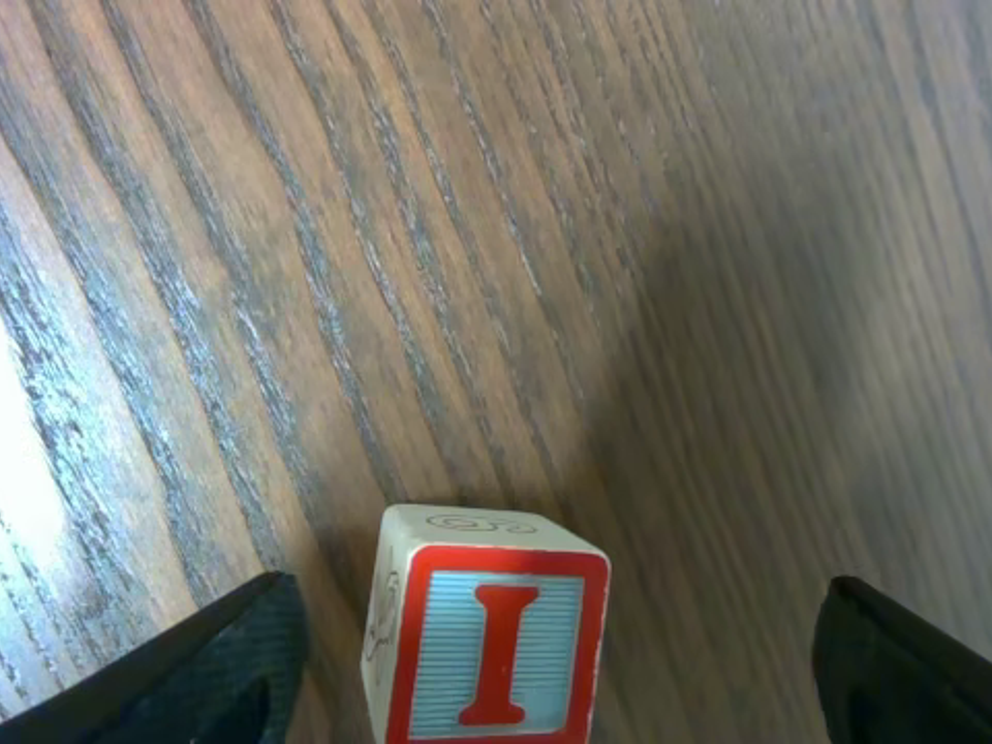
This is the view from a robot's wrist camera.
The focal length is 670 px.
The side offset from the fingertips to the cube works out to 0.8 cm to the left.
